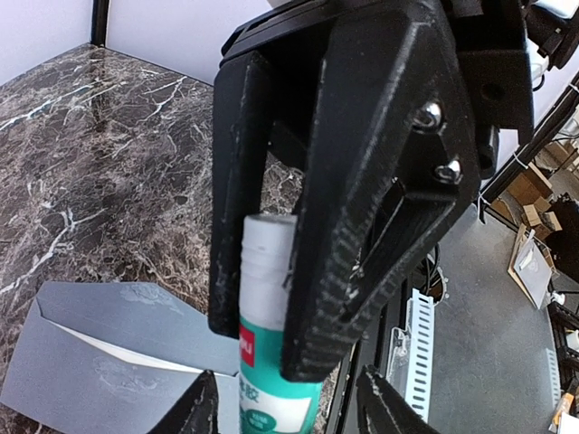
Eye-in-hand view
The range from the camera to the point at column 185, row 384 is 231 millimetres.
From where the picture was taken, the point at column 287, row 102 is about 86 millimetres away.
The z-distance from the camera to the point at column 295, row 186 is 452 millimetres.
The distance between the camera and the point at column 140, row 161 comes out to 383 millimetres.
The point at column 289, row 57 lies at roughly 76 millimetres from the camera.
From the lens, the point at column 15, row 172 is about 298 millimetres away.
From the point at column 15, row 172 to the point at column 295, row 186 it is 398 millimetres.
